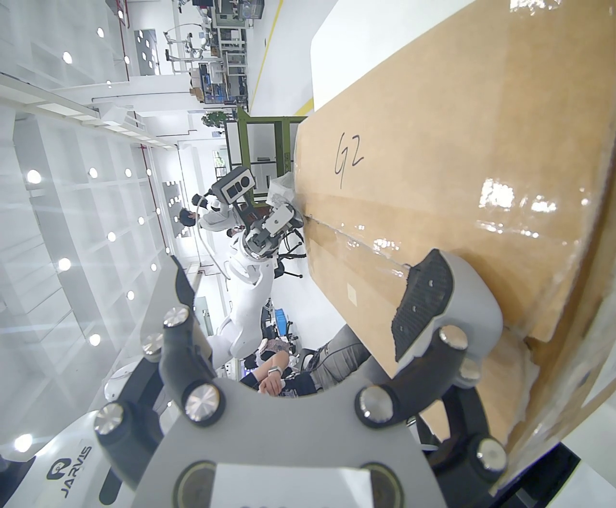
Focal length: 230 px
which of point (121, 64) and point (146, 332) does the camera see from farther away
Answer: Of point (121, 64) and point (146, 332), the more distant from the viewpoint is point (121, 64).
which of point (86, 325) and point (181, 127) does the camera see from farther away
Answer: Of point (86, 325) and point (181, 127), the more distant from the viewpoint is point (181, 127).
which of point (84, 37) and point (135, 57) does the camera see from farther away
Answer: Of point (84, 37) and point (135, 57), the more distant from the viewpoint is point (135, 57).
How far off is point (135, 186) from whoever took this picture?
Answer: From the lens, point (135, 186) is about 18.5 ft away.
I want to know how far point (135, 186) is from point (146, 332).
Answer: Measured point to point, point (135, 186) and point (146, 332) are 23.4 ft apart.
